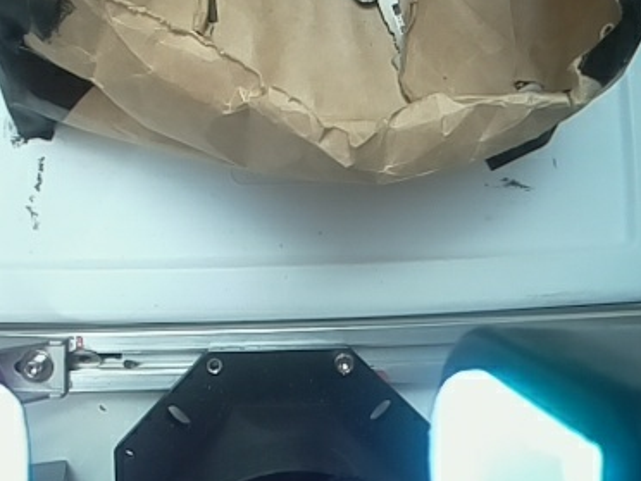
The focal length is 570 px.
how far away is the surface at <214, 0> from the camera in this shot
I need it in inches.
10.7 inches.
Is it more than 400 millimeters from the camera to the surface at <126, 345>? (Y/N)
N.
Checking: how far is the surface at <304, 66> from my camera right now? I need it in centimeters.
28.3 centimeters.
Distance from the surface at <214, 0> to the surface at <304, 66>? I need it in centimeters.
5.6 centimeters.
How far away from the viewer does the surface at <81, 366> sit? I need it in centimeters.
26.9 centimeters.
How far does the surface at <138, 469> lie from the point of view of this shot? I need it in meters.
0.235 meters.
